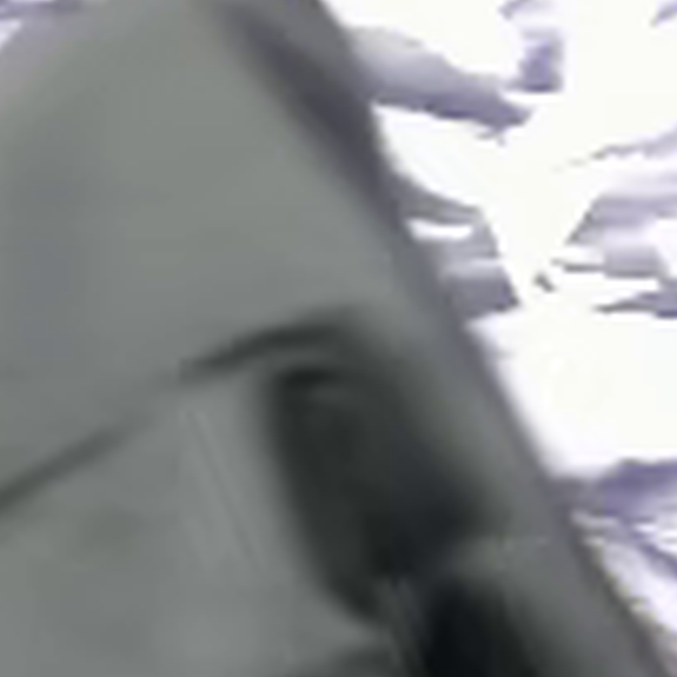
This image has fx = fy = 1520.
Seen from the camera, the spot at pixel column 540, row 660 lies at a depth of 23.3 cm.
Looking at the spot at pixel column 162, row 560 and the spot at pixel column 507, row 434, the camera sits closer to the spot at pixel column 507, row 434.
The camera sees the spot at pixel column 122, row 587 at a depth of 26.5 cm.
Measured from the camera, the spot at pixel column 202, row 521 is 25.1 cm away.
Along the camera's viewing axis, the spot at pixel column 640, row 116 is 19.4 cm out.
